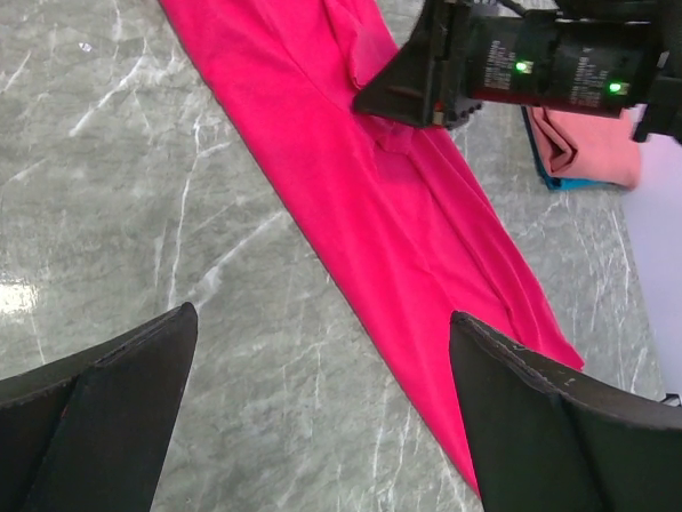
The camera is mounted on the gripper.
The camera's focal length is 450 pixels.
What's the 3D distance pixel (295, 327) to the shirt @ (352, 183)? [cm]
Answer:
About 13.8cm.
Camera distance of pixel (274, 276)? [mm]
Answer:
Roughly 354mm from the viewpoint.
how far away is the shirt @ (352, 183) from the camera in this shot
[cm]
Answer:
Somewhere near 40.0cm.
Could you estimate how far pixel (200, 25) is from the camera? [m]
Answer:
Looks like 0.344m.
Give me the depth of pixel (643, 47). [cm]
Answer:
It's roughly 26.2cm from the lens.
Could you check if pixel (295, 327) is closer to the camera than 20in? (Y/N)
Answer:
Y
